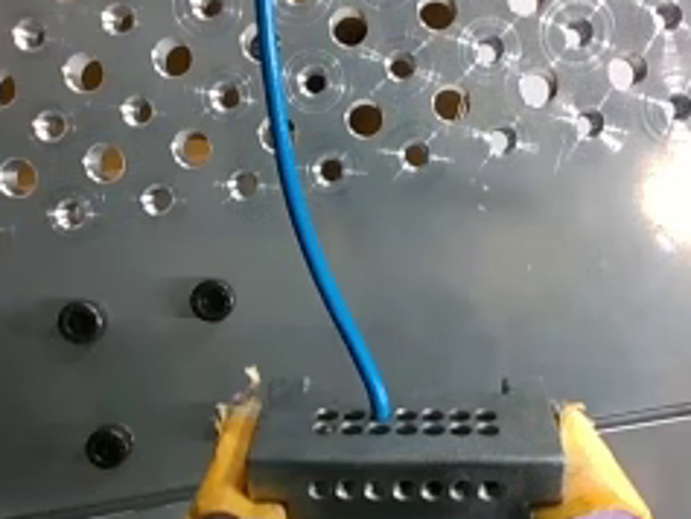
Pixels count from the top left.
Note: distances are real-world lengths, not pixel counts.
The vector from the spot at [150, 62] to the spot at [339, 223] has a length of 55 mm.
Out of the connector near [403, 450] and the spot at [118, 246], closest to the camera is the connector near [403, 450].
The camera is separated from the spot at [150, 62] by 203 mm.
